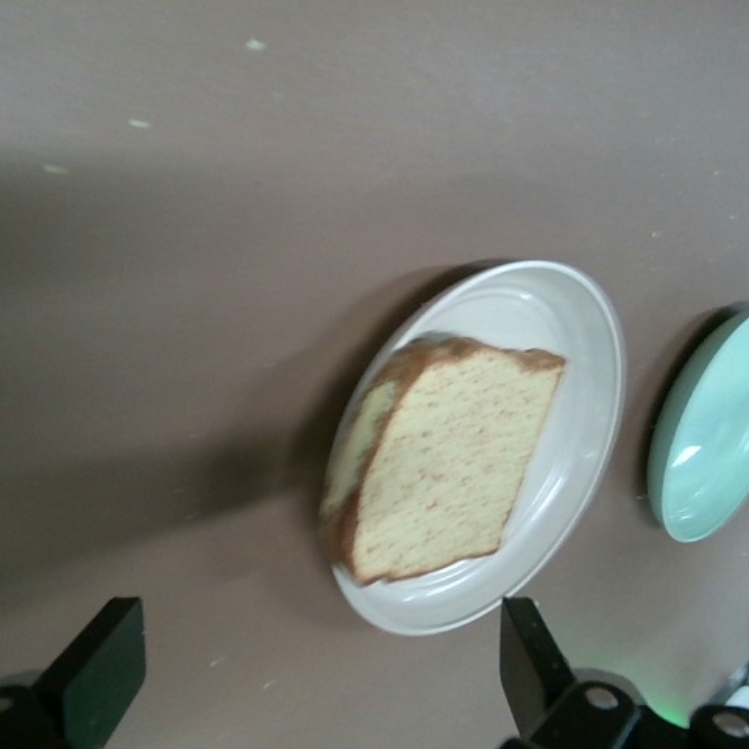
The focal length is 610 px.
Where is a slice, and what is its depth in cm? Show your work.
Pixel: (428, 468)
Opposite edges: (388, 579), (474, 340)
Size in the image = sqrt((474 - 388)^2 + (579 - 340)^2) = 254 px
Real size ≈ 11.2 cm
Distance = focal length * real size / size in the image = 610 * 11.2 / 254 = 26.9 cm
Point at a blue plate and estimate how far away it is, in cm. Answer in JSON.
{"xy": [726, 412], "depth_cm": 50.7}
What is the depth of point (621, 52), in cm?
30.4
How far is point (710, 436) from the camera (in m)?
0.51
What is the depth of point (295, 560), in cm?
28.4
